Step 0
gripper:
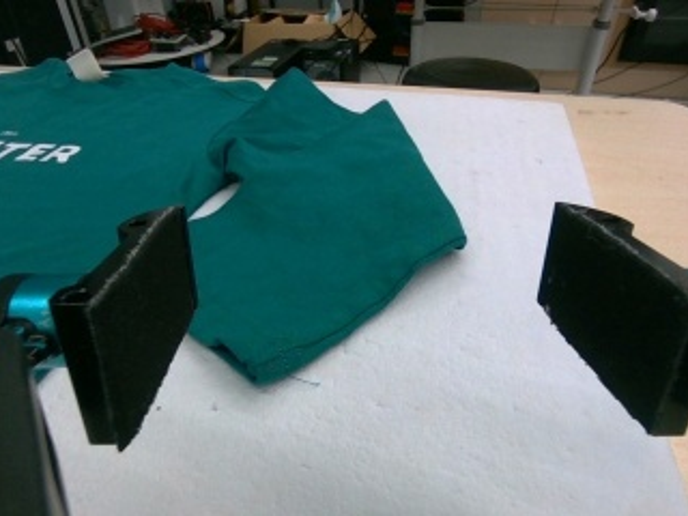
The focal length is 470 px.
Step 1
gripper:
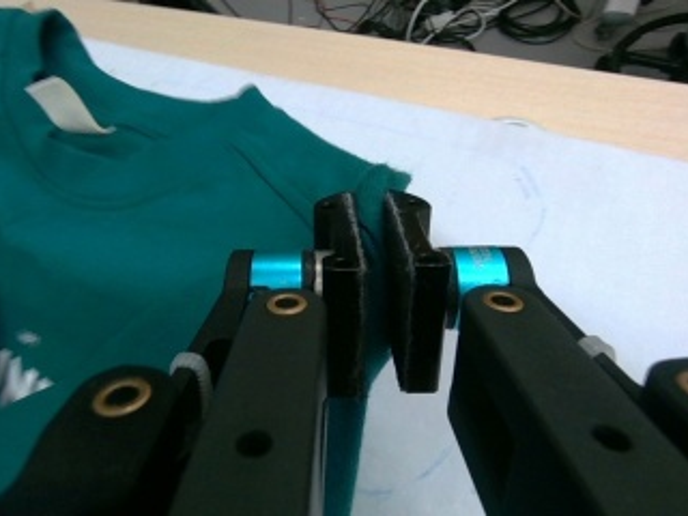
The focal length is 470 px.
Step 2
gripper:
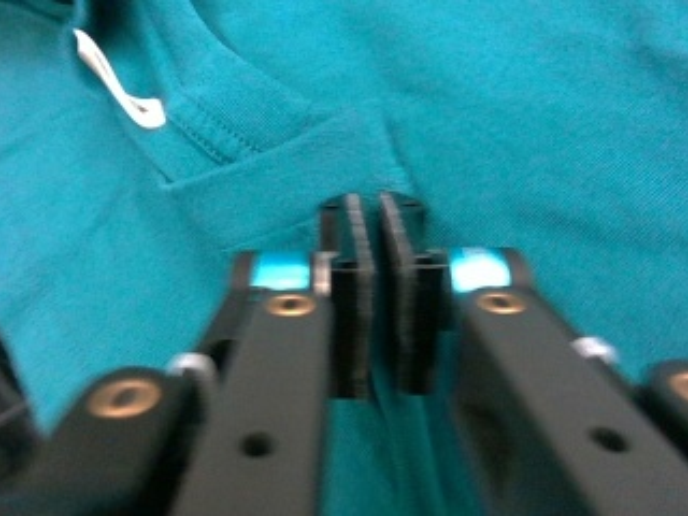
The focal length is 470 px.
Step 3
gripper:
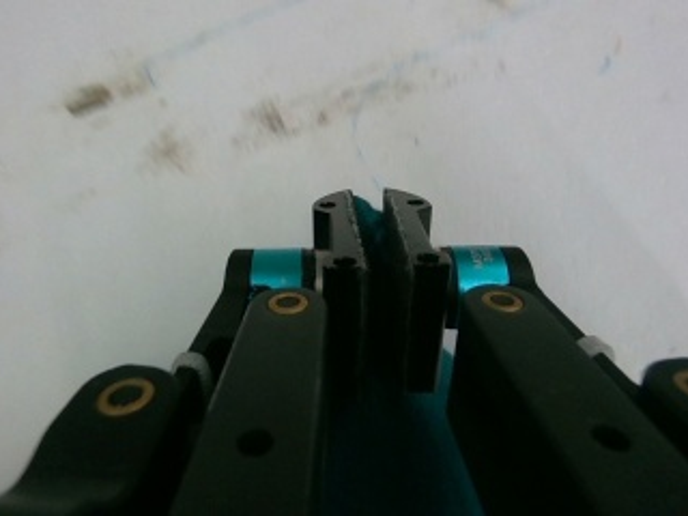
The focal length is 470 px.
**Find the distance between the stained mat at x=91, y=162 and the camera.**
The stained mat at x=91, y=162 has a depth from the camera of 15.9 cm.

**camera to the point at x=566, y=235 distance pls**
The distance between the lens and the point at x=566, y=235 is 13.5 cm.

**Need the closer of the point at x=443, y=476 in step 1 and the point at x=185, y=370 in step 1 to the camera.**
Of the point at x=443, y=476 in step 1 and the point at x=185, y=370 in step 1, the lower depth value goes to the point at x=185, y=370 in step 1.

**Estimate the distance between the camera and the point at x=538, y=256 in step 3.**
Judging by eye, the point at x=538, y=256 in step 3 is 13.3 cm from the camera.

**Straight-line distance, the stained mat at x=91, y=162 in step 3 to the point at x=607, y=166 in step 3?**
The point at x=607, y=166 in step 3 lies at a distance from the stained mat at x=91, y=162 in step 3 of about 16.8 cm.

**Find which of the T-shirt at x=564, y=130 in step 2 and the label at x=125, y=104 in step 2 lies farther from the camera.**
Of the T-shirt at x=564, y=130 in step 2 and the label at x=125, y=104 in step 2, the more distant from the viewpoint is the label.

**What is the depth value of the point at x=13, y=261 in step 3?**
Measured from the camera, the point at x=13, y=261 in step 3 is 14.5 cm away.

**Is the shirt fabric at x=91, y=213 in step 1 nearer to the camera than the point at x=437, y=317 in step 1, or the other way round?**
Weighing the point at x=437, y=317 in step 1 against the shirt fabric at x=91, y=213 in step 1 for camera distance, the nearer is the point at x=437, y=317 in step 1.

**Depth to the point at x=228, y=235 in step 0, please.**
From where the picture was taken, the point at x=228, y=235 in step 0 is about 22.4 cm away.

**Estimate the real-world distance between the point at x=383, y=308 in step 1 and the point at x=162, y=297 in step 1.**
The distance separating the point at x=383, y=308 in step 1 and the point at x=162, y=297 in step 1 is roughly 11.7 cm.

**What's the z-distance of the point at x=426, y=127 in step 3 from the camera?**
The image puts the point at x=426, y=127 in step 3 at a depth of 15.4 cm.

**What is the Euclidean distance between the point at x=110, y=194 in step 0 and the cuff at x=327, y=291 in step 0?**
Measured point to point, the point at x=110, y=194 in step 0 and the cuff at x=327, y=291 in step 0 are 14.9 cm apart.

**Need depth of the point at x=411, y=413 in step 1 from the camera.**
From where the picture was taken, the point at x=411, y=413 in step 1 is about 19.0 cm away.

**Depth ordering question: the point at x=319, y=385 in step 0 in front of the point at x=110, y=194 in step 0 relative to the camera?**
Yes.

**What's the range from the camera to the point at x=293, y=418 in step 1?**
The point at x=293, y=418 in step 1 sits 5.4 cm from the camera.

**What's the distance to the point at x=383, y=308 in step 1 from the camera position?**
The camera's distance to the point at x=383, y=308 in step 1 comes out to 10.3 cm.

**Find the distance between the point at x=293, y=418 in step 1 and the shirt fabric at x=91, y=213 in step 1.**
The 3D distance between the point at x=293, y=418 in step 1 and the shirt fabric at x=91, y=213 in step 1 comes to 19.4 cm.

